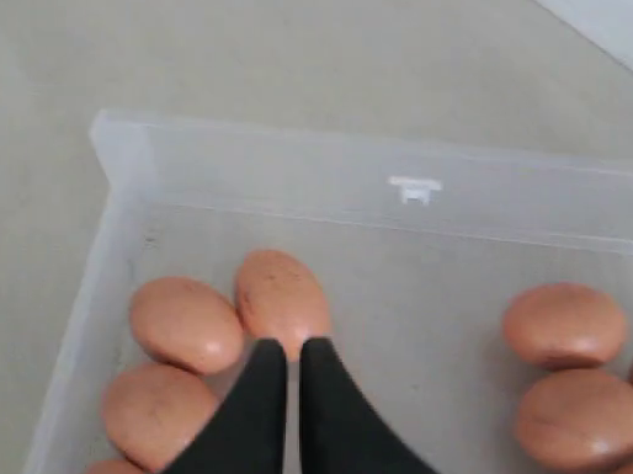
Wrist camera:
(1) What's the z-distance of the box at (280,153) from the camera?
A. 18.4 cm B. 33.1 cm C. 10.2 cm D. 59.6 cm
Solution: B
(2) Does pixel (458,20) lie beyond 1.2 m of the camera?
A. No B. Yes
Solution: A
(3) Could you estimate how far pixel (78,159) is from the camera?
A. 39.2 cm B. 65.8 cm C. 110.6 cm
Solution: A
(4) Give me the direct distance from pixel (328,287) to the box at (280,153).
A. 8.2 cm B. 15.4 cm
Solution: A
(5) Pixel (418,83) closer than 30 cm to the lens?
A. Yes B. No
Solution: B
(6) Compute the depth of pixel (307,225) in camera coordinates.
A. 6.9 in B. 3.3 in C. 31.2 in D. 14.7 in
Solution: D
